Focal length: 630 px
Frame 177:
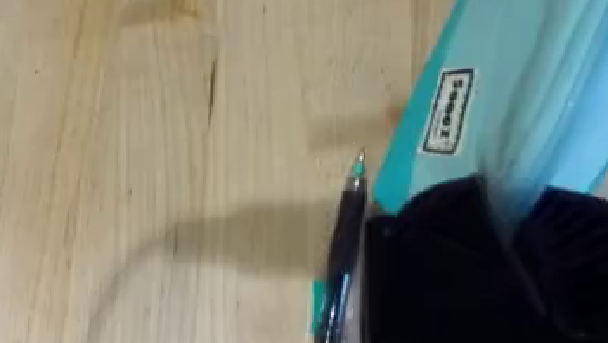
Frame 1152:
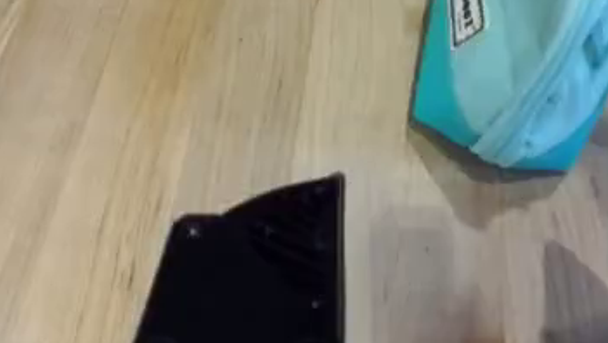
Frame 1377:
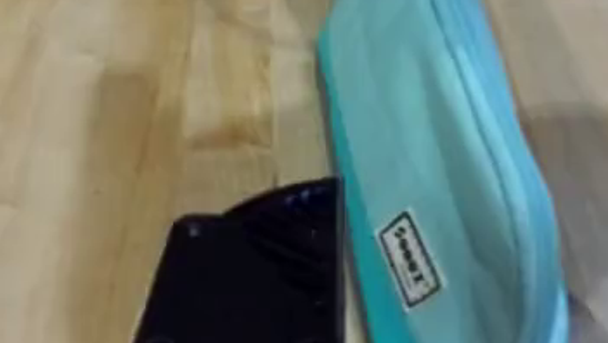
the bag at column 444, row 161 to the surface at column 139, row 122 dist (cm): 17
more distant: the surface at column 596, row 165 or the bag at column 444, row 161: surface at column 596, row 165
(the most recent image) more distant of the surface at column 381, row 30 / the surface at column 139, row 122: surface at column 139, row 122
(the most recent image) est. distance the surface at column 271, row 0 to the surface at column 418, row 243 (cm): 22
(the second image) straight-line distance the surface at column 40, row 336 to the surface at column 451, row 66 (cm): 19
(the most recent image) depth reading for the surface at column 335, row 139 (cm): 31
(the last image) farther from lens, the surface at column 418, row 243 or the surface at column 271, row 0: surface at column 271, row 0
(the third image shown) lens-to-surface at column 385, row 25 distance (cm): 26
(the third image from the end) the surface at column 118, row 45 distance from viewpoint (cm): 30
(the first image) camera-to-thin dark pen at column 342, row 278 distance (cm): 26
